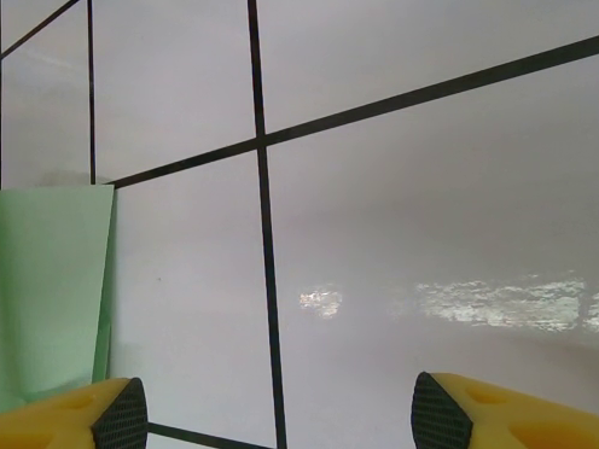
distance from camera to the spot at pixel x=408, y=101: 12.9 centimetres.
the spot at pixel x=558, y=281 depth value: 10.8 centimetres.
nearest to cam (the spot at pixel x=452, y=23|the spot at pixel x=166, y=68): The spot at pixel x=452, y=23.
